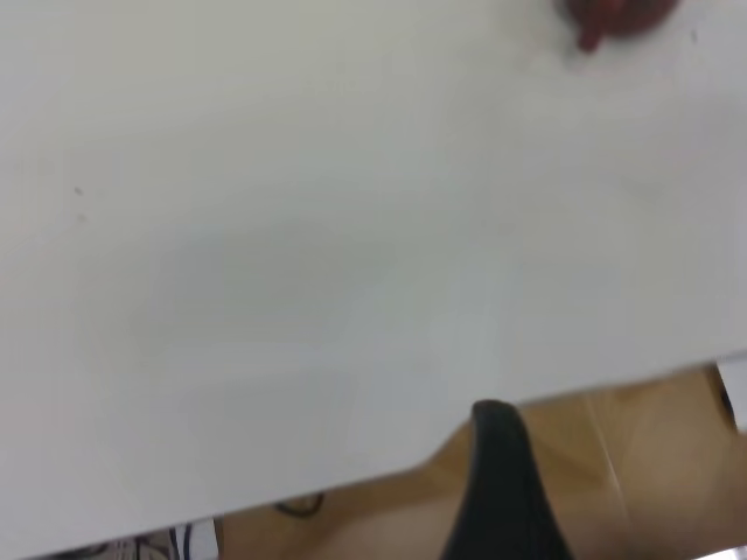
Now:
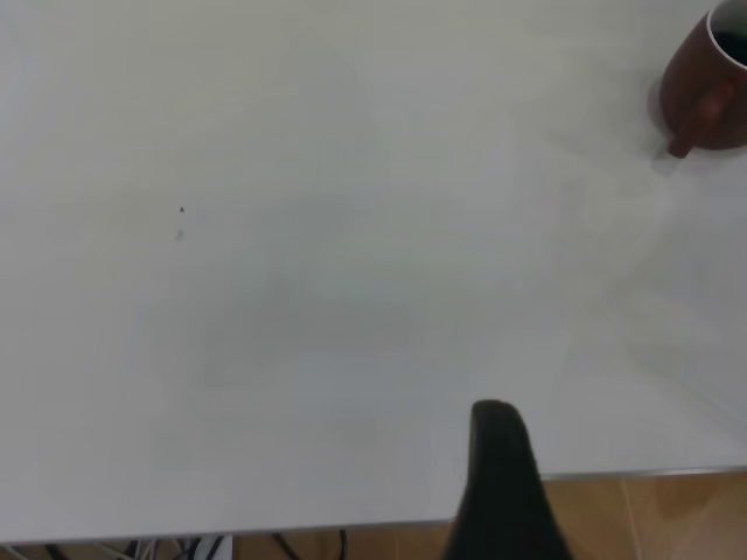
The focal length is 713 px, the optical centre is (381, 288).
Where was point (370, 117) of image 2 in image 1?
[260, 54]
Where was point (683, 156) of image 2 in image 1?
[593, 50]
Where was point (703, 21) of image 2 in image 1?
out of view
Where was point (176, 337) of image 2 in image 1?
[90, 330]
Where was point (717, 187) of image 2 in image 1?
[632, 77]
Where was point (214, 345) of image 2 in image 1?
[133, 332]
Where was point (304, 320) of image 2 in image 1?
[225, 288]
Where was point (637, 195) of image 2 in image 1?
[553, 99]
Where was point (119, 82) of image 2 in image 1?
out of view
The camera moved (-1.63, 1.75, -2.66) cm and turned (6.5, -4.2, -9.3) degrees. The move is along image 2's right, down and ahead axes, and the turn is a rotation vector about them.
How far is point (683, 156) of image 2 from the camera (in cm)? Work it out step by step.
Match in image 1: (593, 50)
Lens distortion: small
Corrected for the turn = (593, 50) rotated by (-6.5, 4.2, 9.3) degrees = (674, 173)
Parallax in y = 173 - 156 = 17 px
Pixels from centre = 173 - 288 = -115 px
Depth = (focal length * move down - pixels from centre * move ahead) / parallax = (713 * 1.75 - (-115) * (-2.66)) / 17 = (1247.75 - 305.9) / 17 = 941.85 / 17 = 55.4 cm
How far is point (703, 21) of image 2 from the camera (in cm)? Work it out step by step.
Match in image 1: out of view, so can't triangulate
Depth by eye ≈ 52.8 cm
